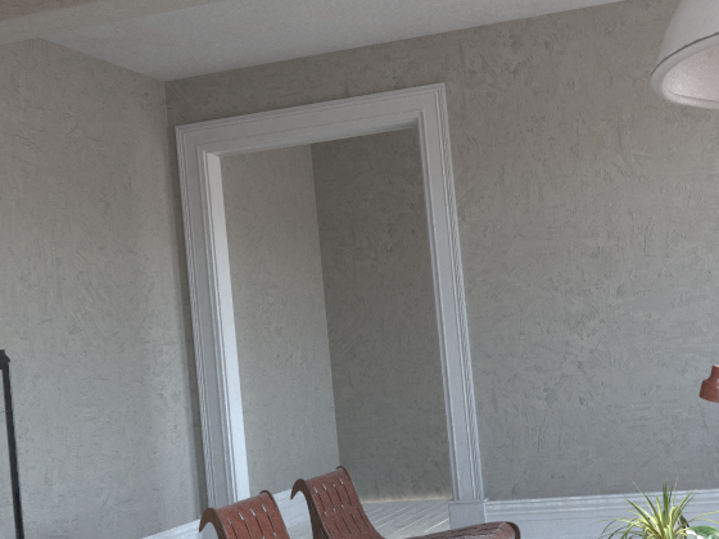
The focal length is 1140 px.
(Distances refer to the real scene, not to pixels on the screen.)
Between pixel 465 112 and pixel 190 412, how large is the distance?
2.77 meters

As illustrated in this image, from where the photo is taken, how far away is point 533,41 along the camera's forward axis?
23.3ft

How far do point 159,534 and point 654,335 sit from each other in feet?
11.0

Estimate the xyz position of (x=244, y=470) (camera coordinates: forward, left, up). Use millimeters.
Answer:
(7920, 784, -1385)

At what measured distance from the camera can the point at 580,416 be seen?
6910 millimetres

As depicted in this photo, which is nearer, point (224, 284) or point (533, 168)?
point (533, 168)

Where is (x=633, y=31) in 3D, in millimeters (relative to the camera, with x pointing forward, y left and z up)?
(6877, -1674, 1459)

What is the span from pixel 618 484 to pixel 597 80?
250cm

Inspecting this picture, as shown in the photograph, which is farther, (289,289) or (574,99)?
(289,289)

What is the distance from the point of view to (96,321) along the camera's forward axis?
7.08m

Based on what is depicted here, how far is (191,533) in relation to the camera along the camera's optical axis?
7.69 meters

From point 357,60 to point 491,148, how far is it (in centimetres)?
110

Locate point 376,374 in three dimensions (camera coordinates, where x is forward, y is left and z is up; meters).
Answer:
(9.96, -0.15, -0.91)

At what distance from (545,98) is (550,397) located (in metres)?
1.87

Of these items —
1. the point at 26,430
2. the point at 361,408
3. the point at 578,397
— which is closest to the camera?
the point at 26,430

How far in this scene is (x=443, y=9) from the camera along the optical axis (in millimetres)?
6866

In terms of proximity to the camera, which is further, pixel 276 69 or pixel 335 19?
pixel 276 69

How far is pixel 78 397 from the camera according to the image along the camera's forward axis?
683 cm

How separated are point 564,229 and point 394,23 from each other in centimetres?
164

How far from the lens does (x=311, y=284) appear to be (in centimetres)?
997

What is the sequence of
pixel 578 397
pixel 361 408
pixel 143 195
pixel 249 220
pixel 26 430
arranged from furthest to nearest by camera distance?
pixel 361 408 > pixel 249 220 > pixel 143 195 > pixel 578 397 > pixel 26 430

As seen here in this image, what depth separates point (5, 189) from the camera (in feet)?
21.2

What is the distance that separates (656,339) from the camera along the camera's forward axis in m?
6.75
